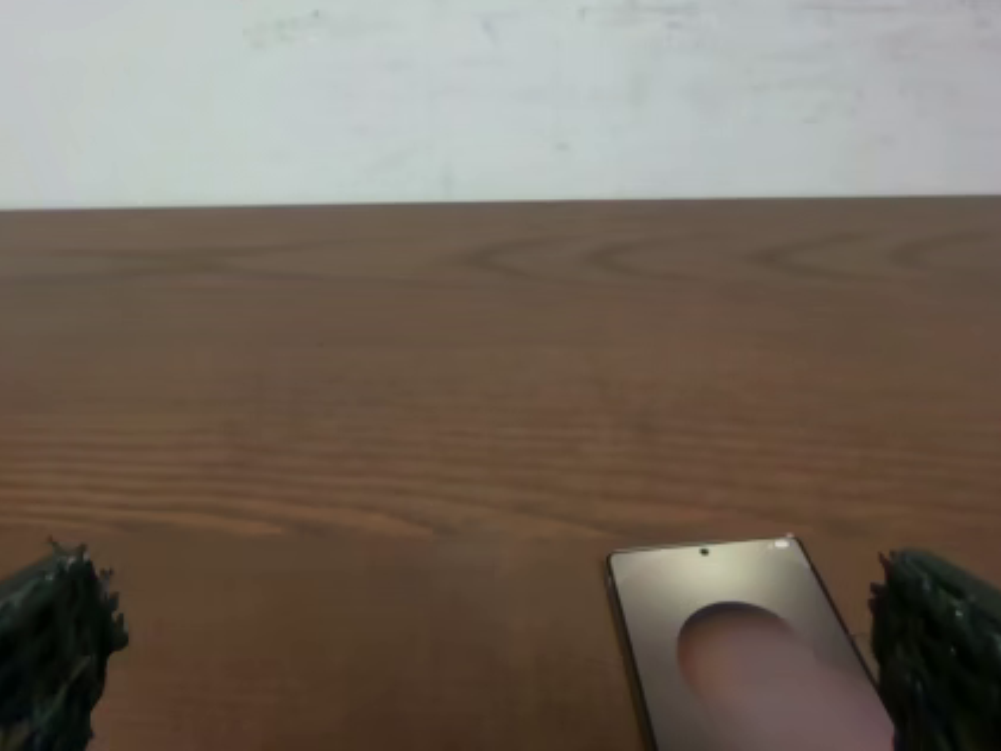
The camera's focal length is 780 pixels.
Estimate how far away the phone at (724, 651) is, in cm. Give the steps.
Real span: about 7.9 cm
Endpoints: (629, 660), (849, 641)
Span in pixels = sqrt((849 - 629)^2 + (660 - 641)^2) = 221 px
Distance = focal length * real span / span in pixels = 780 * 7.9 / 221 = 27.9 cm
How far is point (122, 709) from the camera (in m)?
0.261
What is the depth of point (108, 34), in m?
0.566
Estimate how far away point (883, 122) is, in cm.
56.4
